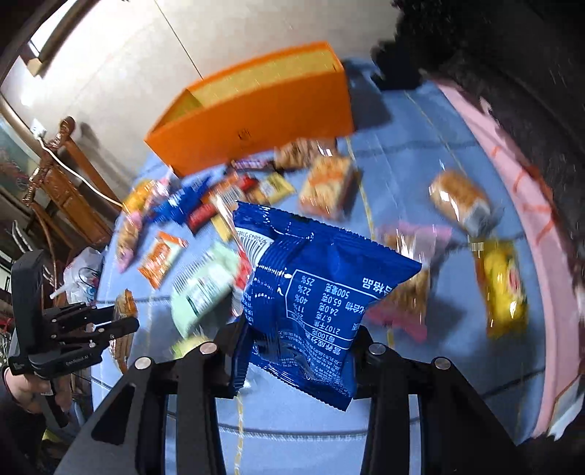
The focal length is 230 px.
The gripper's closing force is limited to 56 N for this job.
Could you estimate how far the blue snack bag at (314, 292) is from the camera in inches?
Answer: around 3.1 inches
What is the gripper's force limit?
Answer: The closing force limit is 56 N.
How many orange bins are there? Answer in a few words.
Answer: One orange bin
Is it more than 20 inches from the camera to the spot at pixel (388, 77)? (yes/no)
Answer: no
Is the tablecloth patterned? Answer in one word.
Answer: Yes
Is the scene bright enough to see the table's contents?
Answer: Yes, the table is lit well enough to see the items on it.
